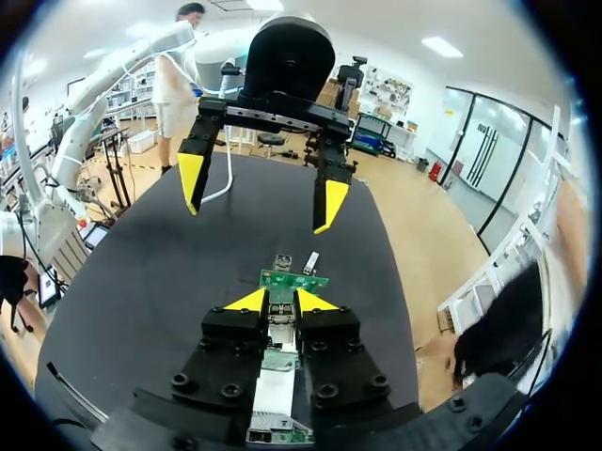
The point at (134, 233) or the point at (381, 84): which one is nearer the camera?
The point at (134, 233)
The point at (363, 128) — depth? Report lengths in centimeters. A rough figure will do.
Roughly 348 cm
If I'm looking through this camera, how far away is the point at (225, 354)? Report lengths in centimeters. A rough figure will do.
Roughly 6 cm
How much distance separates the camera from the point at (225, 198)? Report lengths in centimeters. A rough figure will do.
Roughly 49 cm
